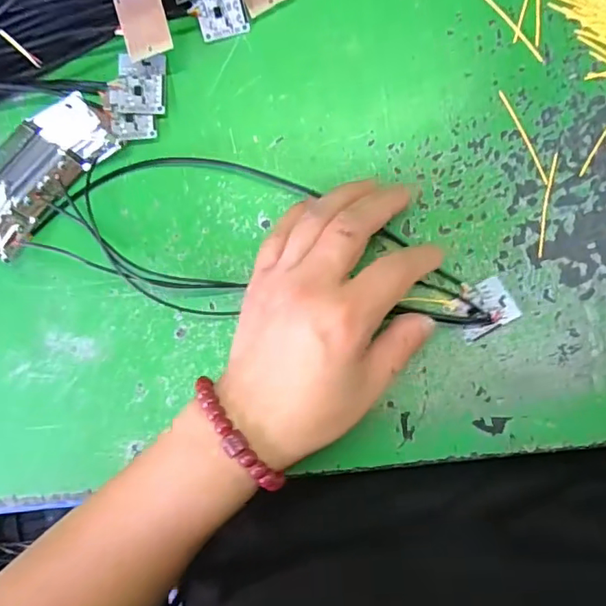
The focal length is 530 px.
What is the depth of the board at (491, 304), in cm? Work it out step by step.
Endpoints: (462, 334), (517, 305)
Actual size: about 3.3 cm
Apparent size = sqrt((517 - 462)^2 + (334 - 305)^2) = 62 px
Depth = focal length * actual size / apparent size = 530 * 3.3 / 62 = 28.2 cm
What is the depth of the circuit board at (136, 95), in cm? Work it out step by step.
Endpoints: (107, 94), (165, 94)
Actual size: about 3.1 cm
Apparent size = 165 - 107 = 58 px
Depth = focal length * actual size / apparent size = 530 * 3.1 / 58 = 28.3 cm
